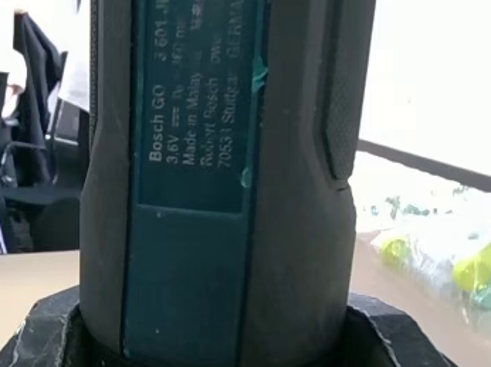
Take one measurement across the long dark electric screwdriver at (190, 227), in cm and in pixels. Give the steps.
True size ≈ 3.4 cm
Edge pixels: (81, 223), (353, 235)
Size in pixels = √((353 − 81)² + (235 − 223)²) = 272 px
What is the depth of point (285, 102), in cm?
6.1
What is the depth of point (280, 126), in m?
0.06
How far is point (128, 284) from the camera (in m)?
0.07
